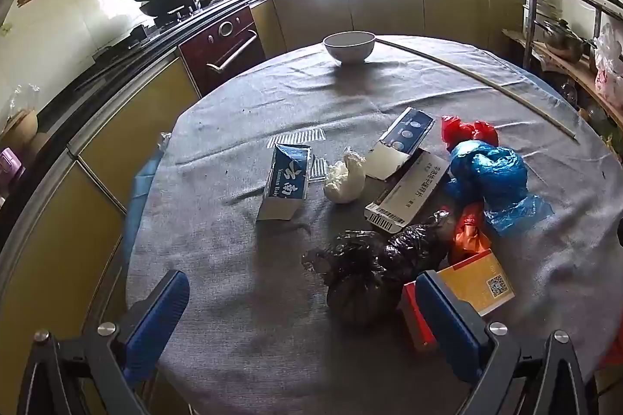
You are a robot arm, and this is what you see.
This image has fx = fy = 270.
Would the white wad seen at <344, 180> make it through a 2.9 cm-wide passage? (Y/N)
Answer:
N
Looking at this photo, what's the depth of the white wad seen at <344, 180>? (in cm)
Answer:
Roughly 27.5 cm
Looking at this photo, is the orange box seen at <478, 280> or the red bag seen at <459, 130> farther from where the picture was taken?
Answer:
The red bag
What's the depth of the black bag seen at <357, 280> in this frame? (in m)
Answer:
Roughly 0.190 m
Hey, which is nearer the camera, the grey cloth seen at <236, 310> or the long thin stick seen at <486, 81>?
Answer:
The grey cloth
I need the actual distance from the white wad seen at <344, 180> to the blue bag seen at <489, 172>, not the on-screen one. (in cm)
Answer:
Roughly 14.7 cm
